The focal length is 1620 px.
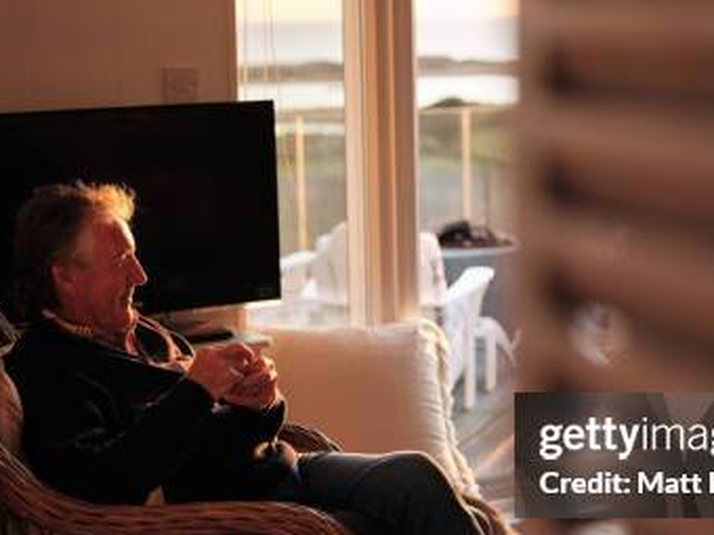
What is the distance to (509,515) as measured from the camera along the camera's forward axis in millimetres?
5008

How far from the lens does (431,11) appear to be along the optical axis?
16.2 ft

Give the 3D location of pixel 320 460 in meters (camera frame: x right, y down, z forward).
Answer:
(-0.07, 0.38, 3.19)

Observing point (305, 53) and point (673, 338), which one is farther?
point (305, 53)

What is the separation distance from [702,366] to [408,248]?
4.31 m

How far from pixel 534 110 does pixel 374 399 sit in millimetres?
3766

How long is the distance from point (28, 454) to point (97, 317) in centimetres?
31

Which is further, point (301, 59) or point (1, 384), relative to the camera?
point (301, 59)

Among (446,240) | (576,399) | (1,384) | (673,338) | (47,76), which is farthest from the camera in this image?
(446,240)

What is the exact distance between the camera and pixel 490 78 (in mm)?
5111

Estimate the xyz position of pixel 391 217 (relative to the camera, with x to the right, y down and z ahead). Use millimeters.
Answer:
(102, -148, 4752)

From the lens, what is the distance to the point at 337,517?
3047mm

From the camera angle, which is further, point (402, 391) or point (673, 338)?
point (402, 391)

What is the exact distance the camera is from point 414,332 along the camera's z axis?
4.39m

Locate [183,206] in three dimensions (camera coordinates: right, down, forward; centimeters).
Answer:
(-44, -16, 416)

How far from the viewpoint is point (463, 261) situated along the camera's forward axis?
521 cm

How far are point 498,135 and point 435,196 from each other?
299mm

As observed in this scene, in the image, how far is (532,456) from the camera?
627 mm

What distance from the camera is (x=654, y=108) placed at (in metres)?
0.47

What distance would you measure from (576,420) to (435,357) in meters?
3.84

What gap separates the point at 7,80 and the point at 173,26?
0.48m

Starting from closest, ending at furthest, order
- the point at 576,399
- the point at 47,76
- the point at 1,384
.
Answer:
the point at 576,399 < the point at 1,384 < the point at 47,76

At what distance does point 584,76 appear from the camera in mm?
503
